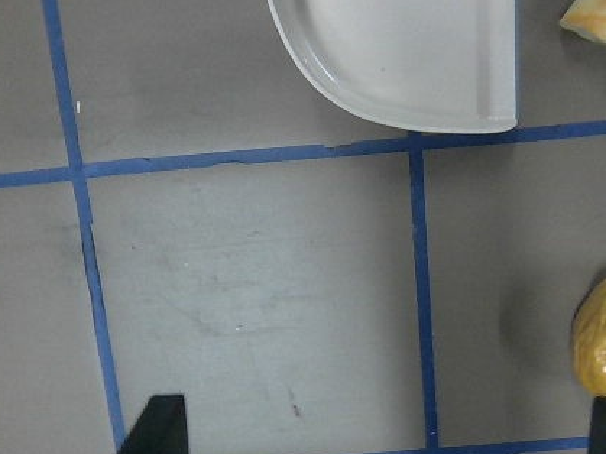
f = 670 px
More than 0.26m between the camera and the point at (585, 20)? (Y/N) -> Y
Distance between the point at (427, 187) and the point at (585, 20) please -> about 0.145m
How far does the camera sit from the point at (22, 7)? -> about 0.458m
Please give distance of the point at (62, 224) from the point at (78, 260). -> about 0.027m
What's the range from the camera to the point at (427, 187)? -> about 0.458m
distance camera the point at (114, 15) -> about 0.457m
